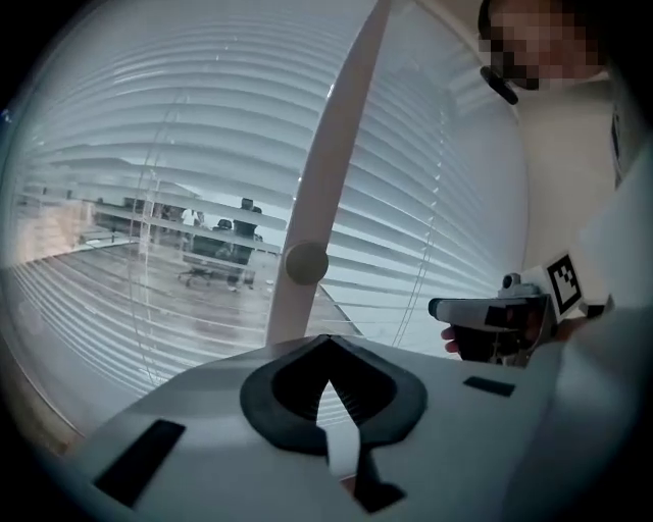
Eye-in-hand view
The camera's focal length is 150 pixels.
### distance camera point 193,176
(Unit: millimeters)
85 millimeters

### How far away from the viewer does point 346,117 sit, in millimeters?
113 millimeters

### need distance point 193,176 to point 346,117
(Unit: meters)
0.141 meters

